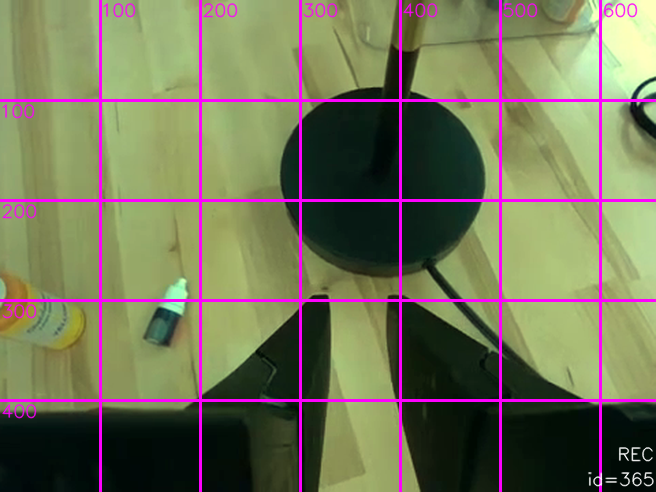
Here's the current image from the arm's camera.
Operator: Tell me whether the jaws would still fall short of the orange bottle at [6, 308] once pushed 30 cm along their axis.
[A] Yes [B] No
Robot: [B] No
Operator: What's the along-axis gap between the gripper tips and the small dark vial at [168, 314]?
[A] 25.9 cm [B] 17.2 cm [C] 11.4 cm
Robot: [B] 17.2 cm
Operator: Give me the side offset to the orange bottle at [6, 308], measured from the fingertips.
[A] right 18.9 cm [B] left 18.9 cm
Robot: [B] left 18.9 cm
